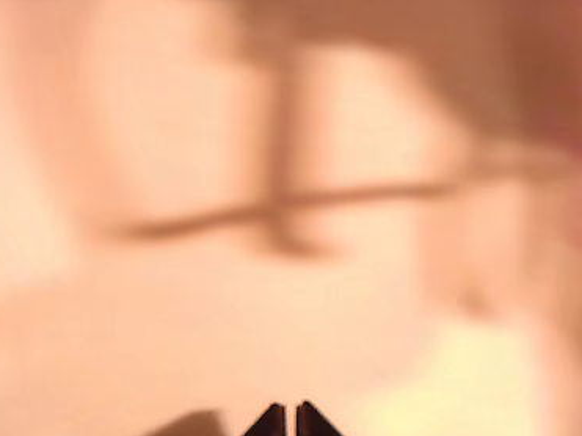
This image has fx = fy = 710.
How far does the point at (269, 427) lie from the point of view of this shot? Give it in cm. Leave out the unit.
11.6
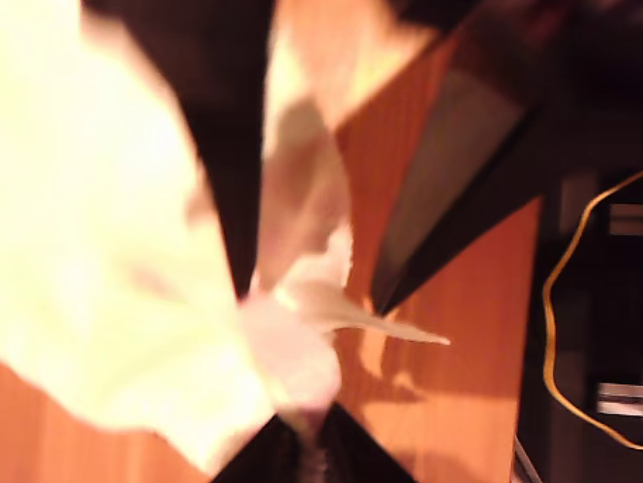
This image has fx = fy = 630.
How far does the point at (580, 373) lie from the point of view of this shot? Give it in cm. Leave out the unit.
92.3
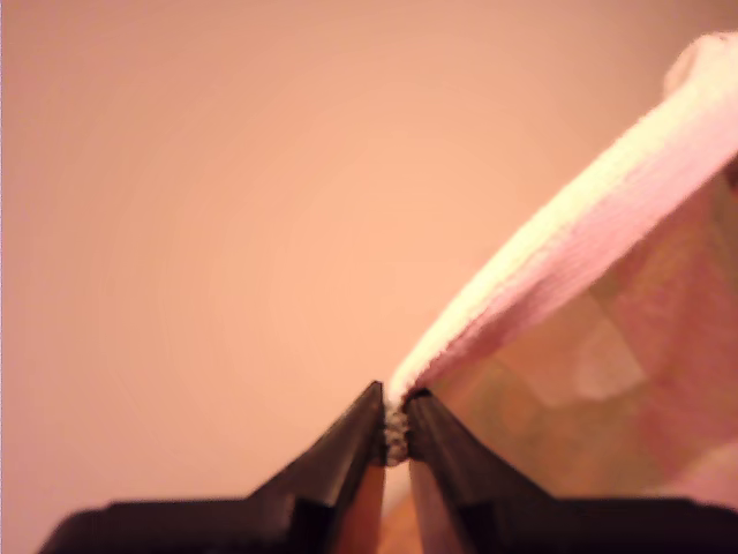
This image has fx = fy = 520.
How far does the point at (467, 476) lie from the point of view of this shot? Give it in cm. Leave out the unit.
8.5
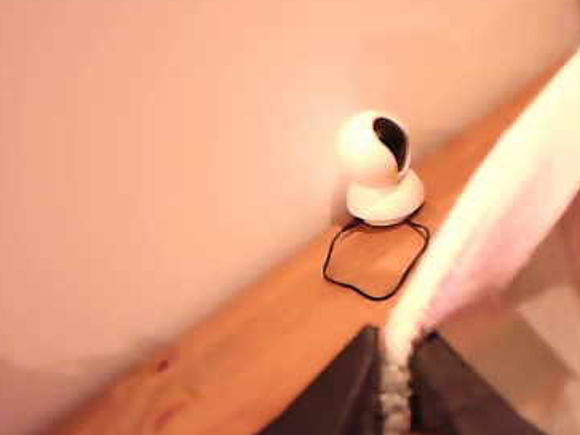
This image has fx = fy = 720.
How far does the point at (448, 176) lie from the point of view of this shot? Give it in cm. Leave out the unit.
77.2
